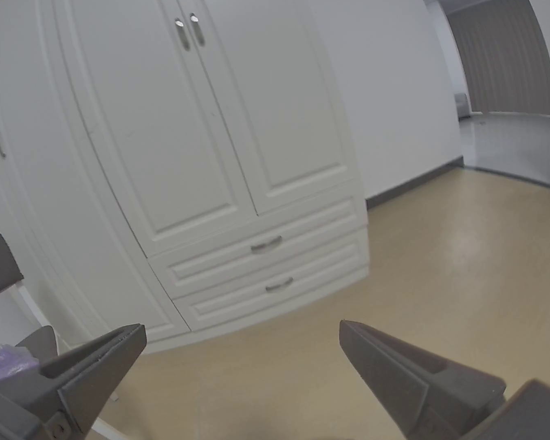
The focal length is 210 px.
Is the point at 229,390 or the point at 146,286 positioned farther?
the point at 146,286

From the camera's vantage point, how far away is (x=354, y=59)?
1134 mm

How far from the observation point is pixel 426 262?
0.859 m

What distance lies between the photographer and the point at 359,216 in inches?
30.66

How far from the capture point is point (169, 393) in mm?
563

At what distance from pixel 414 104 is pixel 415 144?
0.299 metres

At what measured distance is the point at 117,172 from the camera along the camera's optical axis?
51.1cm

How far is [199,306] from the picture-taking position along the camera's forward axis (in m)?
0.722

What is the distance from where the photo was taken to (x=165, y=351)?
2.487 feet

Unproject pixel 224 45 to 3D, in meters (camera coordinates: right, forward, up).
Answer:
(-0.128, 0.494, 0.506)

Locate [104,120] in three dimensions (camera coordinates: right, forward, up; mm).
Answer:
(-482, 454, 295)

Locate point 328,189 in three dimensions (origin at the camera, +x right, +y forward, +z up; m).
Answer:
(0.184, 0.714, 0.103)

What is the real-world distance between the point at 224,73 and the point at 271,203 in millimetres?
419

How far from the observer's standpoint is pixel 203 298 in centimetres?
71.5

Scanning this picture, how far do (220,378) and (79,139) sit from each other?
913 mm

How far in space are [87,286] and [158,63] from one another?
80.4 centimetres

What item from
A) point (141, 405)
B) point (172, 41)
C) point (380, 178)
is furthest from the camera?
point (380, 178)

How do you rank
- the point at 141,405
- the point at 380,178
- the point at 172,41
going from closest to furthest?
1. the point at 172,41
2. the point at 141,405
3. the point at 380,178

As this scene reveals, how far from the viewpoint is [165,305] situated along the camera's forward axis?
68.2 cm

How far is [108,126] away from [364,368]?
0.725m

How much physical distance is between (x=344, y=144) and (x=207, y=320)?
2.679 ft

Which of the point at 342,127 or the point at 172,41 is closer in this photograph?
the point at 172,41
